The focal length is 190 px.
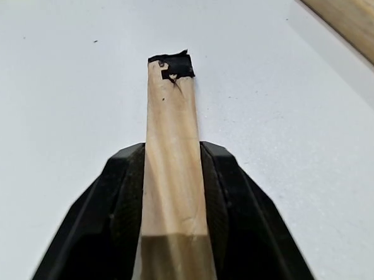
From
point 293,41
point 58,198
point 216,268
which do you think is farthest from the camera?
point 293,41

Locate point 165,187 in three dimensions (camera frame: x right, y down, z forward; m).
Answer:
(-0.010, 0.021, 0.084)

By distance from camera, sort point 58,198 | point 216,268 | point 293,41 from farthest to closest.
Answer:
1. point 293,41
2. point 58,198
3. point 216,268

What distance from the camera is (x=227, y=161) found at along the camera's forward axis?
0.261ft

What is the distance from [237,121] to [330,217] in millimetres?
58

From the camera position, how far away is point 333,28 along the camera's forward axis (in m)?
0.127

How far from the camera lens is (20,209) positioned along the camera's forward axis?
91 millimetres

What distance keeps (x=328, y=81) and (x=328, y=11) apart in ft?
0.181

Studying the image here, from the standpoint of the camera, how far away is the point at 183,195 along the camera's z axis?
81mm

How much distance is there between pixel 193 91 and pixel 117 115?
0.155ft

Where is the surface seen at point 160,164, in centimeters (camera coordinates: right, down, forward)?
(-1.2, 1.2, 8.9)

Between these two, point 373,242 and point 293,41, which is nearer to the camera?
point 373,242

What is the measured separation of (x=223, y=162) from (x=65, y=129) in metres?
0.094

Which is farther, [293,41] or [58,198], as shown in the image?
[293,41]

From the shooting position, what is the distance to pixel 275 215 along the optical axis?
0.059 metres

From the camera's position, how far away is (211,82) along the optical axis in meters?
0.117

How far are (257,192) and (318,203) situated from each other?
0.121 ft

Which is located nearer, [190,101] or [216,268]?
[216,268]

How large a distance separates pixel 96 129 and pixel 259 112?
9.2cm

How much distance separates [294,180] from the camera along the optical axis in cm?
8.7

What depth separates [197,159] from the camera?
90 millimetres

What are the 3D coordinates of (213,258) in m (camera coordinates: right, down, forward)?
(0.010, 0.045, 0.072)

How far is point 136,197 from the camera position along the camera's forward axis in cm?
7.7
